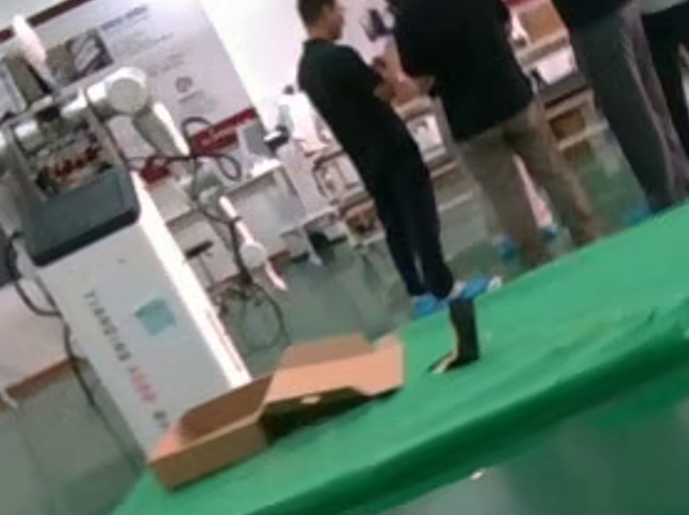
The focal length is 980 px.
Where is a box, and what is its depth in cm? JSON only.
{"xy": [324, 379], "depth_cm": 152.0}
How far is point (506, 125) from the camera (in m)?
3.99
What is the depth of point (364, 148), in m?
4.26
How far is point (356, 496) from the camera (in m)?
1.23
